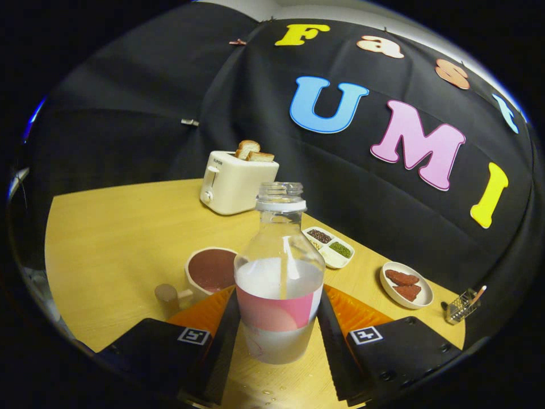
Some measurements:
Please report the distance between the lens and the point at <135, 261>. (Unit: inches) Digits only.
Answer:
10.8
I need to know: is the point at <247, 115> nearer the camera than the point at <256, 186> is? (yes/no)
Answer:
No
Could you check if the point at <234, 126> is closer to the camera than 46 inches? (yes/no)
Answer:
Yes
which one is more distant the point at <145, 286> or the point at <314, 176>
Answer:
point at <314, 176>
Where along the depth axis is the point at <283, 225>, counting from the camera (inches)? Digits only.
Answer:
4.2
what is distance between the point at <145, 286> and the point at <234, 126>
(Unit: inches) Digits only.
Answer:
35.3
